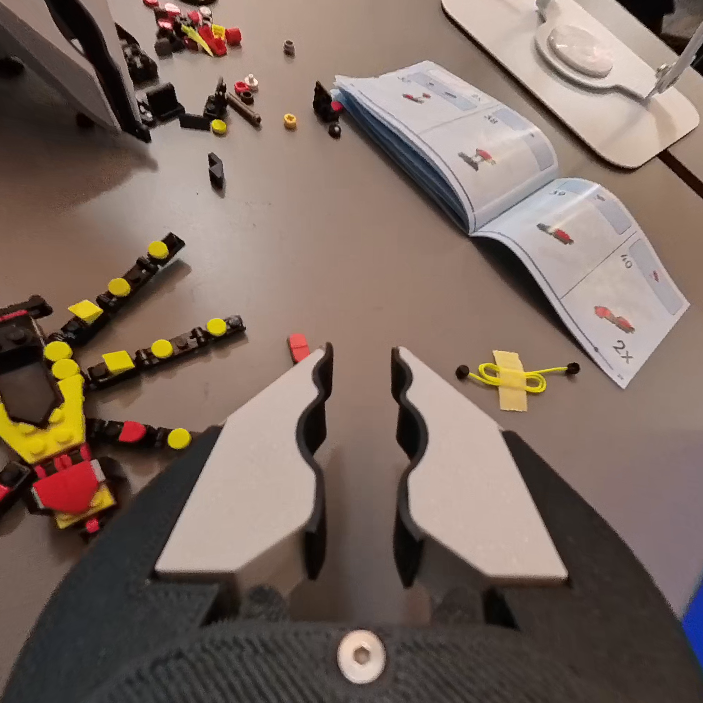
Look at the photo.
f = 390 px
camera depth of the open instruction booklet seen at (479, 159): 25 cm
camera depth of the surface at (602, 17): 43 cm
camera depth of the surface at (507, 610): 6 cm
camera depth of the surface at (583, 174): 30 cm
camera depth of the surface at (646, 389): 23 cm
camera depth of the surface at (655, 575): 18 cm
greater camera distance (the surface at (209, 333), the surface at (274, 479)): the surface at (209, 333)
